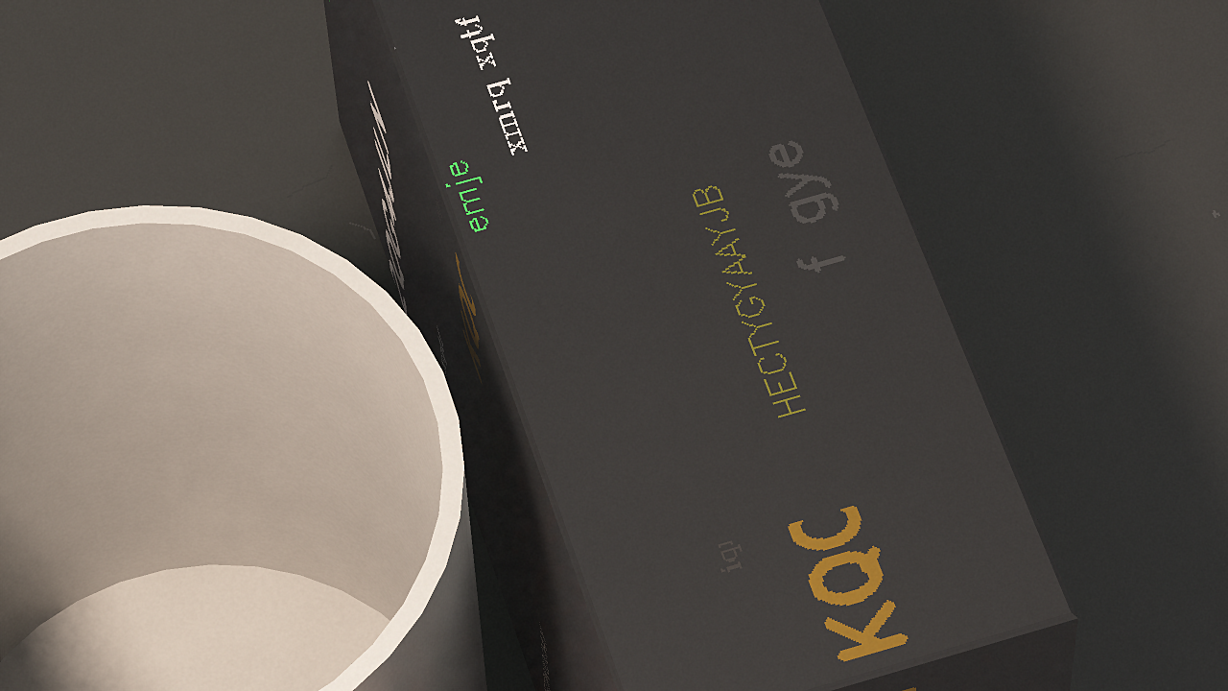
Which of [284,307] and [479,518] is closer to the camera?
[284,307]

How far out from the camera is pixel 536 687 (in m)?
0.795

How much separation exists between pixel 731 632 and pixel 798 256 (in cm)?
6.3

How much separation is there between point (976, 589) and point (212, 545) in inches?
6.11

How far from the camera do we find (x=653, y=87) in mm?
744

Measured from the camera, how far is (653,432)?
71.3 cm

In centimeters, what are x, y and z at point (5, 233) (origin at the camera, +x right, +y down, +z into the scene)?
(-10.3, -1.9, 84.7)

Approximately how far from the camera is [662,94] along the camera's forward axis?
2.438ft

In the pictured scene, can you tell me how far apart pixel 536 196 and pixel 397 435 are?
4.1 centimetres

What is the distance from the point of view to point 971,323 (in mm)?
833

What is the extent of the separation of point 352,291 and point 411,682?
2.29 inches

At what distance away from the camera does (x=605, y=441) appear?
28.05 inches

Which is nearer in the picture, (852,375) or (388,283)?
(852,375)

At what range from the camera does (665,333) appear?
2.367 ft

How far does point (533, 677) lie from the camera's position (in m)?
0.795

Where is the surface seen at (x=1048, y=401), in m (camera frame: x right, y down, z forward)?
(0.072, 0.009, 0.825)

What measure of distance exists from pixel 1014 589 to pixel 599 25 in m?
0.113

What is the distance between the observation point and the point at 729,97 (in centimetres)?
74.3

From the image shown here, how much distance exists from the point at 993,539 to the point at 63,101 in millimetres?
227

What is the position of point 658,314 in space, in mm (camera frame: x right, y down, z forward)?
(6, -5, 723)
